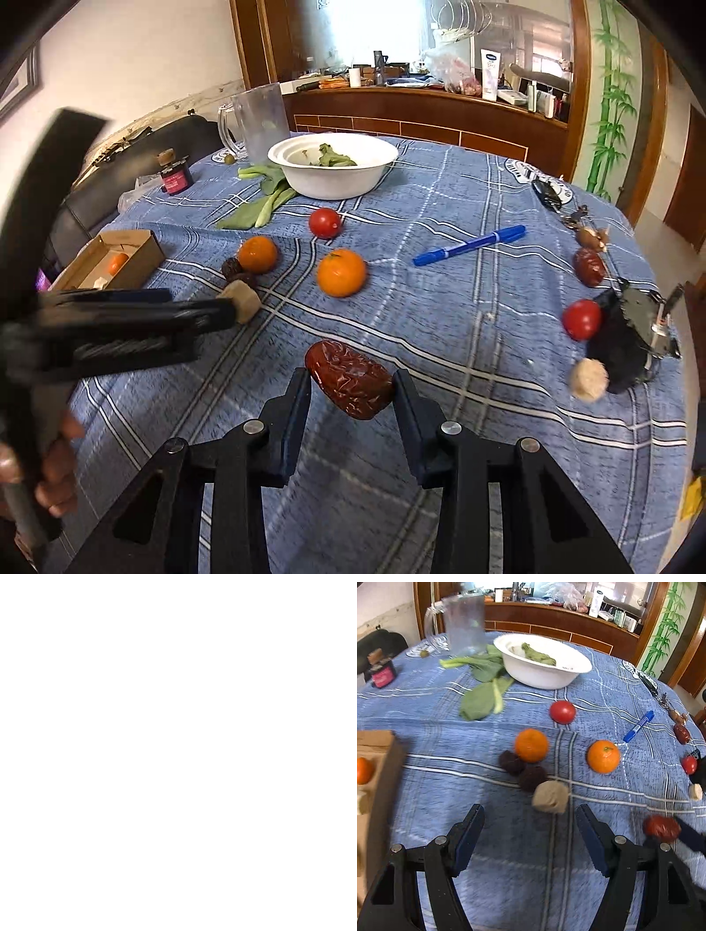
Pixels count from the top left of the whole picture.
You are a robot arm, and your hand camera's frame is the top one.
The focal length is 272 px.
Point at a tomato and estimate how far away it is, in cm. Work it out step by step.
Location: (325, 222)
Endpoints: (307, 223), (342, 223)
Size in pixels = 342 - 307 = 35 px
Physical size ≈ 3.2 cm
Distance = focal length × physical size / size in pixels = 272 × 3.2 / 35 = 24.9 cm
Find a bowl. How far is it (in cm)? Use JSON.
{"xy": [333, 171], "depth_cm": 24.6}
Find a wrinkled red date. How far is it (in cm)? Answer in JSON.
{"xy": [348, 379], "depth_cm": 10.8}
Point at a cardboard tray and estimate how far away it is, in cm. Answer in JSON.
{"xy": [132, 256], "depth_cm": 21.6}
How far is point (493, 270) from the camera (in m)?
0.203
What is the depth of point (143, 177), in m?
0.744
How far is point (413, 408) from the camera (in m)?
0.087
